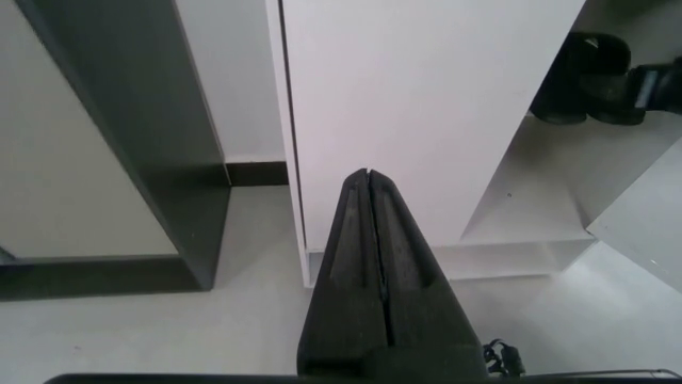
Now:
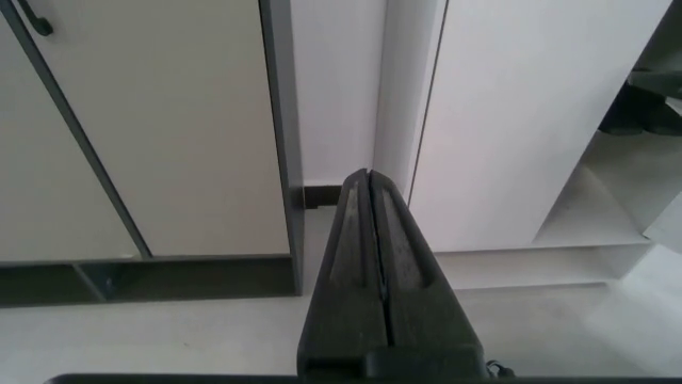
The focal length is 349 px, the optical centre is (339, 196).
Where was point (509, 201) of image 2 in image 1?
[425, 199]
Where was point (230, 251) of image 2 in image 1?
[107, 252]
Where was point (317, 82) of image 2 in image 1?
[215, 44]
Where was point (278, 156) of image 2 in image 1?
[120, 153]
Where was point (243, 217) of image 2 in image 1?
[106, 219]
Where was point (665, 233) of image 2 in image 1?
[609, 231]
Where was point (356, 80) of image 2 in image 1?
[263, 41]
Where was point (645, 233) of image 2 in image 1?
[588, 228]
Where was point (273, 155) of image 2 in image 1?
[111, 153]
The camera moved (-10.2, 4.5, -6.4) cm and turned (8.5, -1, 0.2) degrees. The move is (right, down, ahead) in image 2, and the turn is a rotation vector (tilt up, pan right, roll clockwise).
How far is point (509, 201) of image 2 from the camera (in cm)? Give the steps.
In image 1: (425, 199)
Lens distortion: small
Without the rotation = (425, 199) rotated by (-8.5, 1, -0.2) degrees = (433, 251)
Shift in x = 433 − 509 = -76 px
Pixels from centre = 433 − 339 = 94 px
Depth = (focal length × move right − pixels from centre × move ahead) ÷ shift = (349 × (-10.2) − 94 × (-6.4)) ÷ (-76) = (-3559.8 − (-601.6)) ÷ (-76) = -2958.2 ÷ (-76) = 38.9 cm
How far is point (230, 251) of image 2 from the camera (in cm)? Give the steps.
In image 1: (107, 252)
Lens distortion: small
Without the rotation = (107, 252) rotated by (-8.5, 1, -0.2) degrees = (108, 307)
Shift in x = 108 − 230 = -122 px
Pixels from centre = 108 − 339 = -231 px
Depth = (focal length × move right − pixels from centre × move ahead) ÷ shift = (349 × (-10.2) − (-231) × (-6.4)) ÷ (-122) = (-3559.8 − 1478.4) ÷ (-122) = -5038.2 ÷ (-122) = 41.3 cm
